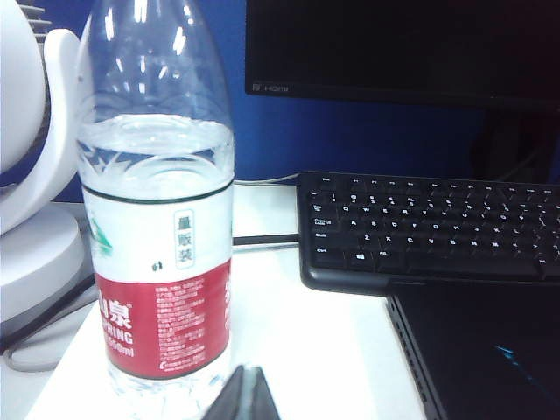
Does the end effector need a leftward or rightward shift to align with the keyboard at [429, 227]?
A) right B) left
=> A) right
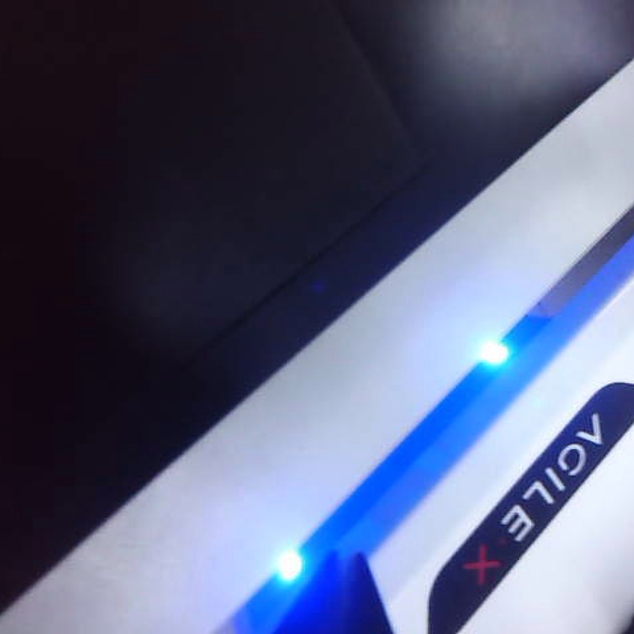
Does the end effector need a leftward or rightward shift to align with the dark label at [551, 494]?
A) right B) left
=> A) right
